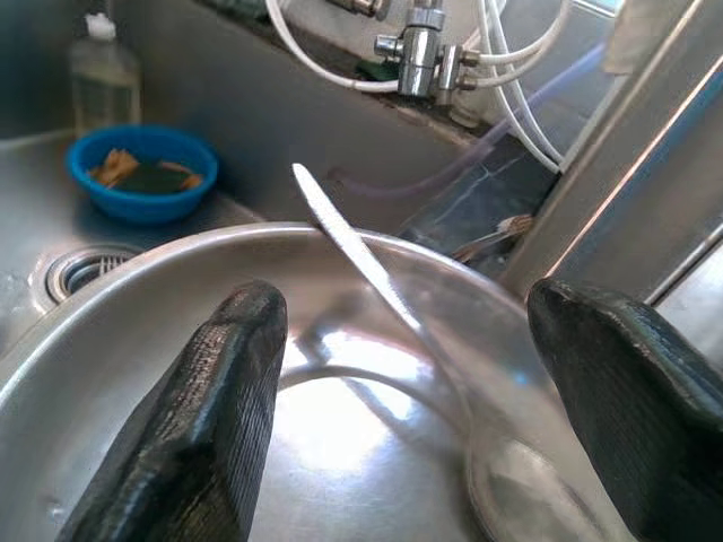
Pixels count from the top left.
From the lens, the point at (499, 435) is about 16.8 cm away.
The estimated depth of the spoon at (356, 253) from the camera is 18.4 cm.
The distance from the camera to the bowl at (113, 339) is 13.2 cm.
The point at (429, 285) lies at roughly 19.4 cm from the camera.
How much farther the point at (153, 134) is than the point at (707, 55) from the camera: 47.0 cm.
